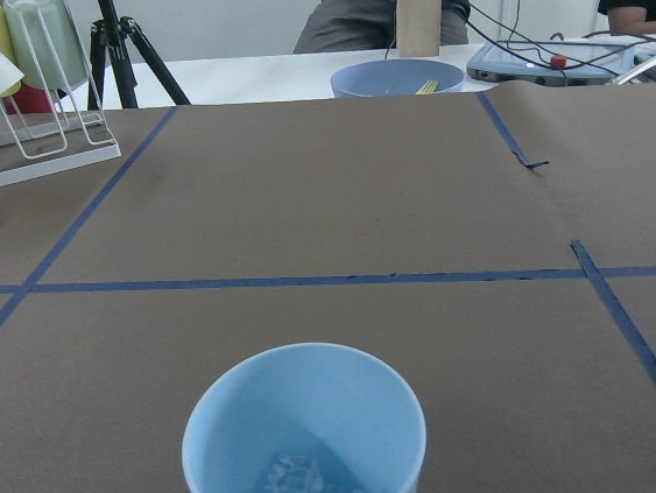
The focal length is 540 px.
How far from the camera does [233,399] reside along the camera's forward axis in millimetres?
194

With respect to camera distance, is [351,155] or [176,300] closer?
[176,300]

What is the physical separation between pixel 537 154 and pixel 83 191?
44.4 cm

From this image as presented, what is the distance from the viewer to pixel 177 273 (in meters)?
0.400

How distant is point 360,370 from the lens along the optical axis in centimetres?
20.1

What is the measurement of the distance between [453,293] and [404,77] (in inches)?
23.38

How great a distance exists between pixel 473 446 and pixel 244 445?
0.119 m

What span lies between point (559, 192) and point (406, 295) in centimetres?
19.5

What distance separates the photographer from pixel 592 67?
993 mm

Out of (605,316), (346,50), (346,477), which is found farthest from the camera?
(346,50)

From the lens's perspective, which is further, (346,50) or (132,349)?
(346,50)

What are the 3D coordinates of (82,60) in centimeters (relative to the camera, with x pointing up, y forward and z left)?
(20.4, 59.6, 26.9)

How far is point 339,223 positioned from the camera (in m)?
0.446

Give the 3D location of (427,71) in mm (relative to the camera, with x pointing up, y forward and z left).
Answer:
(276, 858, -157)

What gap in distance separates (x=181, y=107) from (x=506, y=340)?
558 millimetres

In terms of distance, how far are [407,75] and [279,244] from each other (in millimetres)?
546

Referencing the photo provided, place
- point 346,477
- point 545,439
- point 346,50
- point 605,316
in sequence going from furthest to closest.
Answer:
point 346,50 → point 605,316 → point 545,439 → point 346,477

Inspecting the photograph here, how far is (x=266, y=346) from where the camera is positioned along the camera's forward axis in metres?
0.328

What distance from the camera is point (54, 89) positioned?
58.4 centimetres

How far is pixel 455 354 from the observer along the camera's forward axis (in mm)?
312

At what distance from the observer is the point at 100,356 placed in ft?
1.087

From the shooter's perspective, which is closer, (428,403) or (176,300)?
(428,403)

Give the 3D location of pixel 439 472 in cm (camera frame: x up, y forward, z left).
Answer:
(-10.5, 25.0, -5.2)
